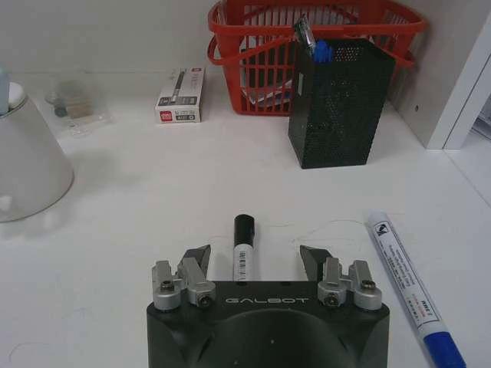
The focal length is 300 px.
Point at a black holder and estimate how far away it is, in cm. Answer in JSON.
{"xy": [340, 93], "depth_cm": 26.5}
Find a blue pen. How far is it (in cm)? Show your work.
Position in the image: (420, 307)
Edges: (402, 298), (424, 287)
Apparent span = √((424 - 402)² + (298 - 287)²) = 25 px
Actual span ≈ 1.6 cm
Distance from the camera = focal length × actual span / apparent span = 300 × 1.6 / 25 = 19.2 cm
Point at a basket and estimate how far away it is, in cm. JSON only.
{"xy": [253, 38], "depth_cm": 32.9}
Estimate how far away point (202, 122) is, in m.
0.39
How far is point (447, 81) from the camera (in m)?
0.30
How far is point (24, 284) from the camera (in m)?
0.22
